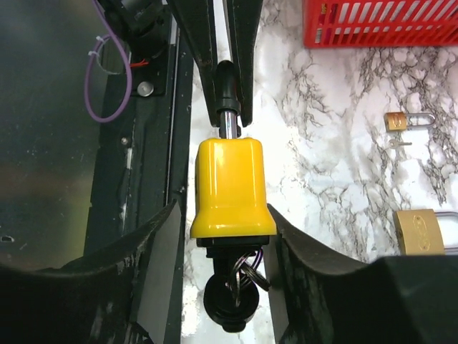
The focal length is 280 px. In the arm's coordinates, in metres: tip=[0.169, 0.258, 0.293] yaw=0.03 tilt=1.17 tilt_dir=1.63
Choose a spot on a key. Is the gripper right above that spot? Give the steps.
Key: at (393, 143)
Going straight down, the gripper lands at: (219, 210)
Gap right in the image: about 0.241 m
Gap up in the image: about 0.146 m
Image right, in the arm's axes = (cos(yaw), sin(yaw)) = (cos(0.03), sin(0.03)) = (1.000, 0.030)
Image up, in the arm's axes = (-sin(yaw), cos(yaw)) = (-0.030, 1.000)
Move = gap right * image right + gap up * image up = 0.241 * (1.000, 0.030) + 0.146 * (-0.030, 1.000) = (0.237, 0.153) m
Goal = tip + move = (0.169, 0.258) + (0.237, 0.153) = (0.406, 0.411) m
Distance to move = sqrt(0.237^2 + 0.153^2) = 0.282 m
Lined up (within 0.02 m)? 0.282 >= 0.02, so no
